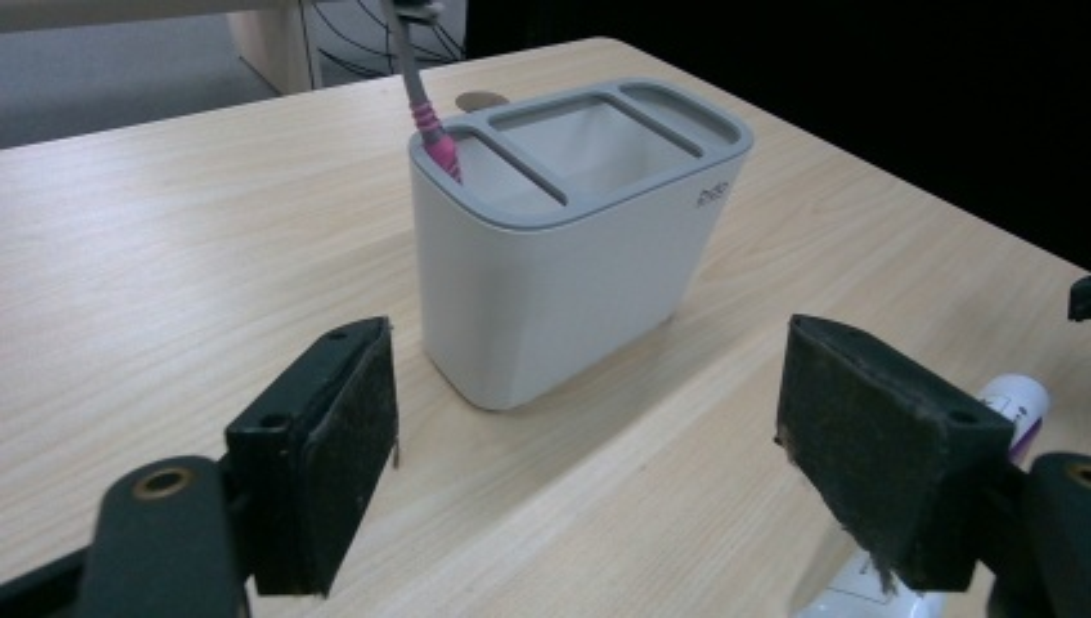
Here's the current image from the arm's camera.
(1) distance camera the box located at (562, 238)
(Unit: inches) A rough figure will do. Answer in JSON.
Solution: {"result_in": 8}
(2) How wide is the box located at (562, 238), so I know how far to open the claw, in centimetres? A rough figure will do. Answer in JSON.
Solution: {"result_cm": 14}
